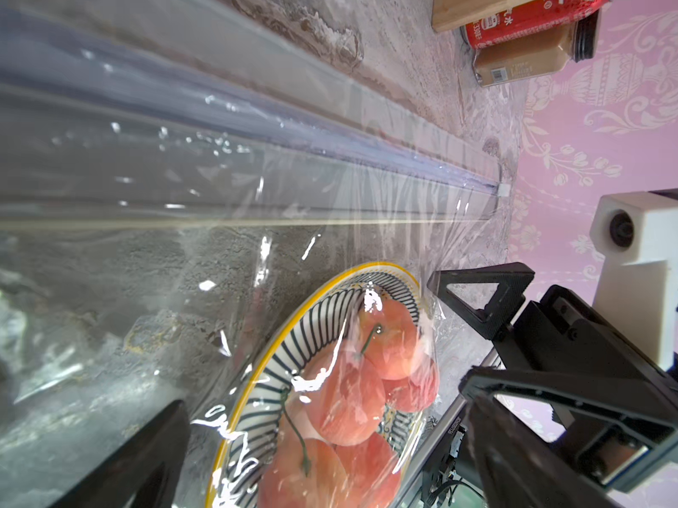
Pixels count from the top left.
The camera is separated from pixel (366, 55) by 20 centimetres.
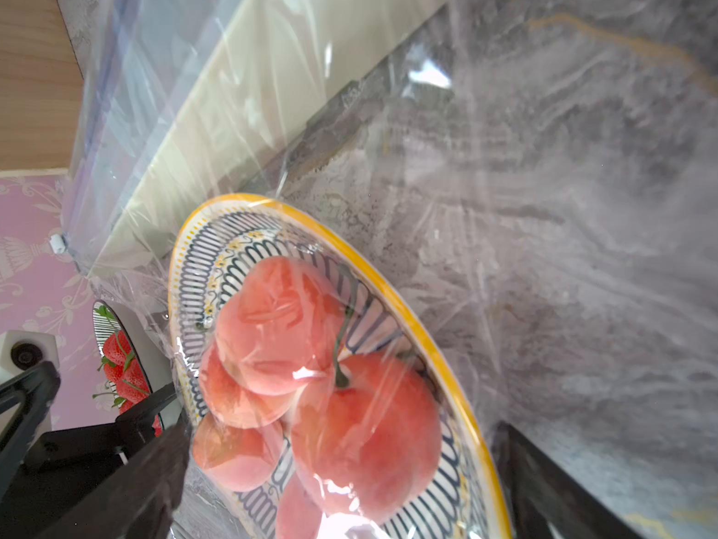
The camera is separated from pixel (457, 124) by 10 centimetres.
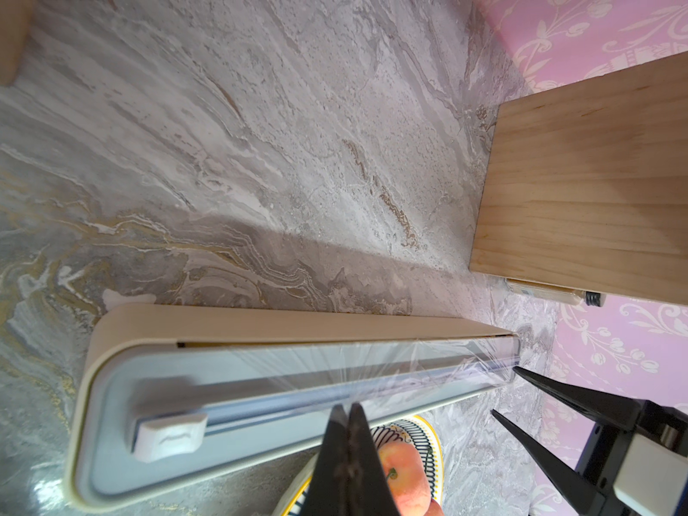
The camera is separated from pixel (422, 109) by 27 centimetres.
